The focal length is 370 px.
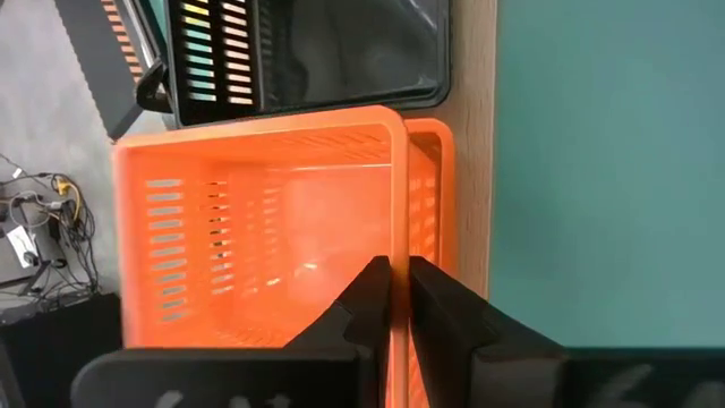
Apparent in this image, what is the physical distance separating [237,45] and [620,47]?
10.59 inches

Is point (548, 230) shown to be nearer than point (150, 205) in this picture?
No

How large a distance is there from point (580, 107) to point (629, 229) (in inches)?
4.01

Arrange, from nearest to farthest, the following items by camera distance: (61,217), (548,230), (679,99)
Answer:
(679,99) < (548,230) < (61,217)

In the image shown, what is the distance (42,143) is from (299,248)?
3.117 metres

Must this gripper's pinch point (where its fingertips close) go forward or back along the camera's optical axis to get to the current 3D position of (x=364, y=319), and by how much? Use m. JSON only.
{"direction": "back", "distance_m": 0.042}

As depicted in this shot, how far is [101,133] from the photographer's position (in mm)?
2104

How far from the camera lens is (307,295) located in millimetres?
200

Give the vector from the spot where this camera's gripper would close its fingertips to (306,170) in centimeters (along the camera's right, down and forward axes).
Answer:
(-4.2, -3.9, 8.5)

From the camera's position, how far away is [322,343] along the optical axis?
5.9 centimetres

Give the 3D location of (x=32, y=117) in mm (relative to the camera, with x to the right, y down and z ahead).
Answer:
(-2239, -605, 2438)

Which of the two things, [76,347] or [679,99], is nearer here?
[679,99]

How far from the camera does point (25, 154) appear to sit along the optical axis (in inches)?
100.90

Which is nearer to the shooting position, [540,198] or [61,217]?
[540,198]

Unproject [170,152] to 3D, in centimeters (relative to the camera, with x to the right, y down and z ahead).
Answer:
(-8.9, -2.5, 16.5)

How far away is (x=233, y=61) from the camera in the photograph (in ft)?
0.753

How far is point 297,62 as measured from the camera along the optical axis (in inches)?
9.24

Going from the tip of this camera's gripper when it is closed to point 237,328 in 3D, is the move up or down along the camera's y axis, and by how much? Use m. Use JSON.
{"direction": "down", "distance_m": 0.049}

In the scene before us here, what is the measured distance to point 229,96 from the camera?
0.751 feet

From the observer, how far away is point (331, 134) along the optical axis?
116mm

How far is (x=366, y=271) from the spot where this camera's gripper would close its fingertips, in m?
0.020

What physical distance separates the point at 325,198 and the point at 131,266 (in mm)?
95

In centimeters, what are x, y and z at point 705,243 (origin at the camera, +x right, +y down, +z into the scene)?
(24.3, 2.6, 26.1)

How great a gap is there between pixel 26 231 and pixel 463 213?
3.334 metres

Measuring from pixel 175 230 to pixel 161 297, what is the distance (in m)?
0.033

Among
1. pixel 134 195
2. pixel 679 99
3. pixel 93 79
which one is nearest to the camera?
pixel 134 195

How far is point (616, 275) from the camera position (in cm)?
29.0
